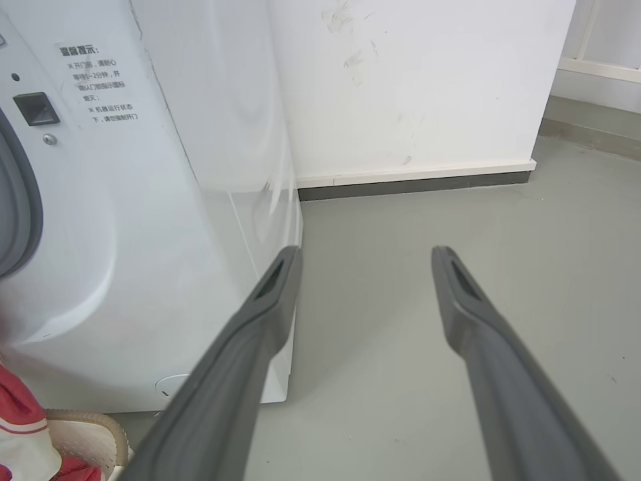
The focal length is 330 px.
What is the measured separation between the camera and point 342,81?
799 millimetres

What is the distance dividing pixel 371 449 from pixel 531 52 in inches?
35.69

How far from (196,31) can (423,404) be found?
1.868ft

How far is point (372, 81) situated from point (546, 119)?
0.834 m

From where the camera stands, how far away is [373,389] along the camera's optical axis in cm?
55.1

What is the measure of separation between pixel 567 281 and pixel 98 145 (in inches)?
32.39

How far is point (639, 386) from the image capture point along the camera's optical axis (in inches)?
18.73

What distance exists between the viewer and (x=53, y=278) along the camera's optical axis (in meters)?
0.372

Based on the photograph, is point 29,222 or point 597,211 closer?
point 29,222

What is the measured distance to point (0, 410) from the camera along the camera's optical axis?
0.387 metres

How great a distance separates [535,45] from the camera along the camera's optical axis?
70.7 centimetres

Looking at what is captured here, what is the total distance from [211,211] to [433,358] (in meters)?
0.470

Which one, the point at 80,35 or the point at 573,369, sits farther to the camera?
the point at 573,369

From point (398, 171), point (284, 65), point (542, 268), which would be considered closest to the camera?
point (542, 268)

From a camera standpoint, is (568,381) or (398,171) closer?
(568,381)

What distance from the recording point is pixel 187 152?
0.259 m

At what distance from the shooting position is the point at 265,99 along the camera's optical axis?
22.20 inches

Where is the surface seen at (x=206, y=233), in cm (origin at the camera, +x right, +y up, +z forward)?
(-9.8, 0.7, 29.9)

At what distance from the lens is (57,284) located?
37.7cm

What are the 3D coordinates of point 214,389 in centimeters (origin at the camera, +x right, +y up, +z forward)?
(-2.1, -3.0, 6.8)

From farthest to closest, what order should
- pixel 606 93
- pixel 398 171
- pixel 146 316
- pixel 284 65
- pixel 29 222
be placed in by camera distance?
pixel 606 93, pixel 398 171, pixel 284 65, pixel 146 316, pixel 29 222

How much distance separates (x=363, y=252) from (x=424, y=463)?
1.504 feet

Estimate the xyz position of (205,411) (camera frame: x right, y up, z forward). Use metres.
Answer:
(-0.021, -0.032, 0.065)
